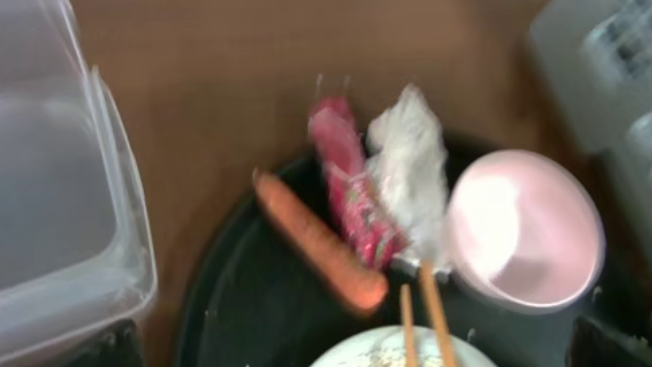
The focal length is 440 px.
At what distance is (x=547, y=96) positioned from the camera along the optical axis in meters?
0.438

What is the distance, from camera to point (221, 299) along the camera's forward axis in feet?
1.015

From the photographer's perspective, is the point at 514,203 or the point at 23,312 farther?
the point at 514,203

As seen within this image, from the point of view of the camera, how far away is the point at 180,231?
329mm

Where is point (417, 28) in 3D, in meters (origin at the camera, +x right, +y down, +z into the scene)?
(0.096, -0.161, 0.450)

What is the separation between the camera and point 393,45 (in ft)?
1.430

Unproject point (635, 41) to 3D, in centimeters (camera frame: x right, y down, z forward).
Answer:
(26.3, -12.1, 35.0)

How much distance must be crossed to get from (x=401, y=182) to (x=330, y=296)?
0.338 ft

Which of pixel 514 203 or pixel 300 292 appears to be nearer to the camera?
pixel 300 292

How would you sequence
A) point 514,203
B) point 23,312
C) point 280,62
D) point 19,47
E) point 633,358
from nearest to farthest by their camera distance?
point 633,358
point 23,312
point 19,47
point 514,203
point 280,62

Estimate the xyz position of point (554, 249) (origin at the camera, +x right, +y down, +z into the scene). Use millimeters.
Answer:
(184, 53, 337)

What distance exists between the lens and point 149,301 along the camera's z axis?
30.4 centimetres

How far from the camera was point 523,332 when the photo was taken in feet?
1.076

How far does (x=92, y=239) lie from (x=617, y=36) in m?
0.456

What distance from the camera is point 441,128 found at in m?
0.402

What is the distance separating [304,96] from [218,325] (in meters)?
0.206

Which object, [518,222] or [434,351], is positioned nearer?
[434,351]

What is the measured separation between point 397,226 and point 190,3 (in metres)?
0.286

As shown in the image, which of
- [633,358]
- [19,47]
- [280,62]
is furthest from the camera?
[280,62]

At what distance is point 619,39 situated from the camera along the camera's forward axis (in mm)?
364

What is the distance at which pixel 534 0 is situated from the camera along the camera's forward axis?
0.497m

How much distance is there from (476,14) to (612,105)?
0.586ft

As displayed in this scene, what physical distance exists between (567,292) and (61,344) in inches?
13.52
